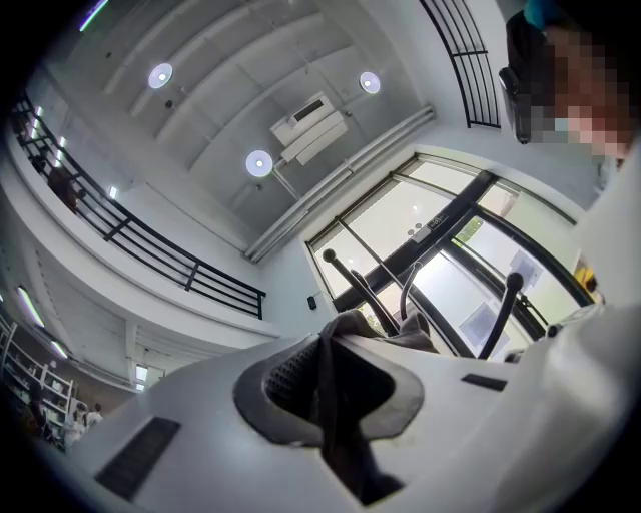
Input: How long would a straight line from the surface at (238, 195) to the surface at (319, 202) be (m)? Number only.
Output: 2.18
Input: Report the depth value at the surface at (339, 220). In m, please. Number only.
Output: 3.26
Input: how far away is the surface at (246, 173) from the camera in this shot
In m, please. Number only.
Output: 3.29
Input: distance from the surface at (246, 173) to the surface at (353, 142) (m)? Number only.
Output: 2.91
